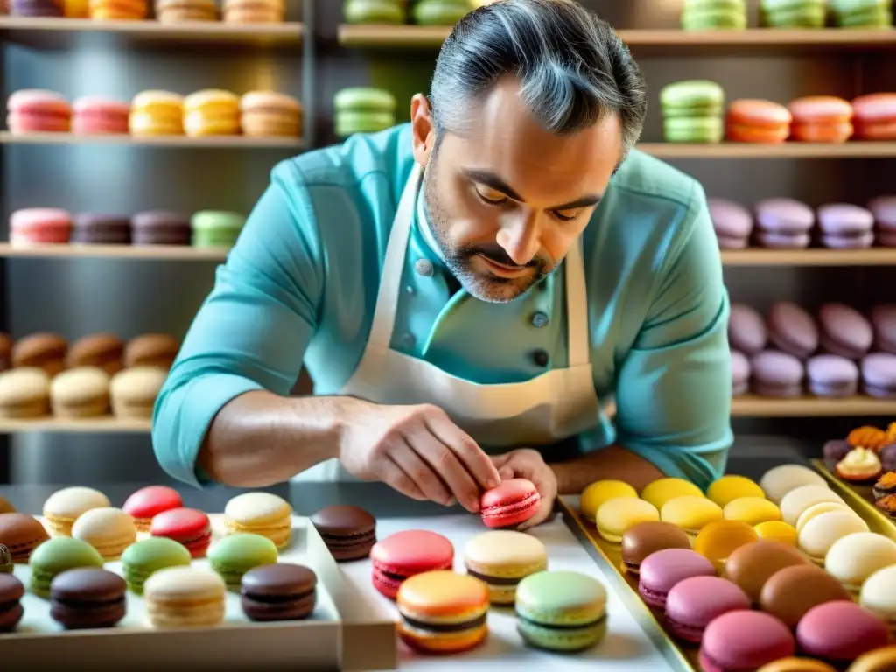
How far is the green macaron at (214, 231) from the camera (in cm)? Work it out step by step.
Edges: (190, 222), (245, 222)
Physical size ≈ 17.8 cm
Size in pixels = 245 − 190 = 55 px
Focal length ≈ 1030 px
Distance from the camera = focal length × physical size ÷ size in pixels = 1030 × 17.8 ÷ 55 = 333.3 cm
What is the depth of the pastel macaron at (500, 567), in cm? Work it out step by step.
Edges: (464, 563), (548, 563)
Physical size ≈ 9.1 cm
Size in pixels = 548 − 464 = 84 px
Distance from the camera = focal length × physical size ÷ size in pixels = 1030 × 9.1 ÷ 84 = 111.6 cm
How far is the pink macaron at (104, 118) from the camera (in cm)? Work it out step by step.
Edges: (72, 115), (129, 115)
Physical size ≈ 18.5 cm
Size in pixels = 129 − 72 = 57 px
Distance from the camera = focal length × physical size ÷ size in pixels = 1030 × 18.5 ÷ 57 = 334.3 cm
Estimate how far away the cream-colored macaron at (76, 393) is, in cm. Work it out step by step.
Edges: (49, 393), (109, 393)
Physical size ≈ 19.3 cm
Size in pixels = 109 − 49 = 60 px
Distance from the camera = focal length × physical size ÷ size in pixels = 1030 × 19.3 ÷ 60 = 331.3 cm
